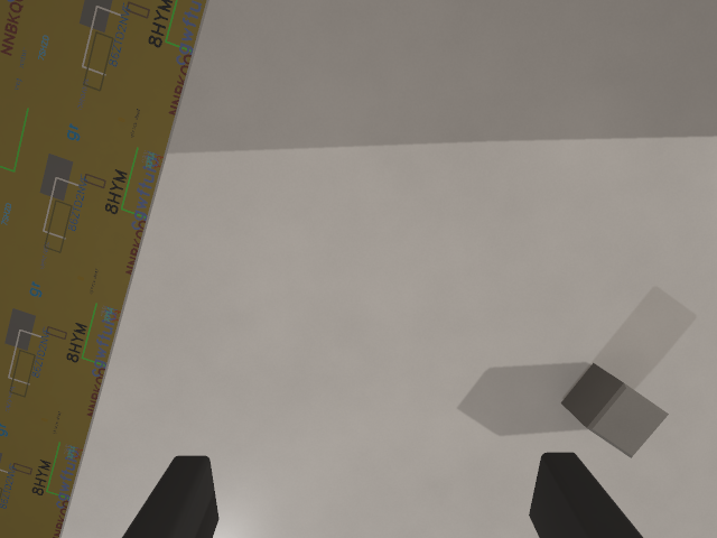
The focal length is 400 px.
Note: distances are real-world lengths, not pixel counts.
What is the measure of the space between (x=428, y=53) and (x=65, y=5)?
1.092 meters

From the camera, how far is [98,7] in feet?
2.857

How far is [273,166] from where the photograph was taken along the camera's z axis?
0.166m

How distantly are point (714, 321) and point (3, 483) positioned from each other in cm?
148.7

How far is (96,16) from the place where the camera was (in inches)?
34.39

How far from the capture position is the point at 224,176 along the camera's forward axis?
167 millimetres

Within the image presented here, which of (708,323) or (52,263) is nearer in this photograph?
(708,323)

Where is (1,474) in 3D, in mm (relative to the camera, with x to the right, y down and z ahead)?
(-929, 535, 1037)

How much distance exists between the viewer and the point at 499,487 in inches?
7.38

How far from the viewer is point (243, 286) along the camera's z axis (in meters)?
0.174

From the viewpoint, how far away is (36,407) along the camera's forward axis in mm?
1009

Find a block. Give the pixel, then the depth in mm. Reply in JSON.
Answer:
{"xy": [613, 410], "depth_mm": 157}

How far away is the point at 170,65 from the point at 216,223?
2.991 feet

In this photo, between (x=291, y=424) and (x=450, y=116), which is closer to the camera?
(x=450, y=116)

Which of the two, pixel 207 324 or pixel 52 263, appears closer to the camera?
pixel 207 324

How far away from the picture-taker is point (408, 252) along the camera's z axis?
171mm

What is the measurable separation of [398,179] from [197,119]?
86 mm

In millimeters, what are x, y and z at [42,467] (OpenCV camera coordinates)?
(-821, 516, 1034)
